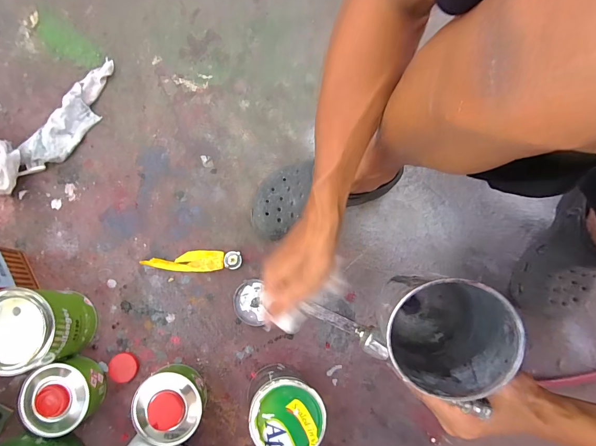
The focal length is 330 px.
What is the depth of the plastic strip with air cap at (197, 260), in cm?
56.5
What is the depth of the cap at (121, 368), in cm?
53.7
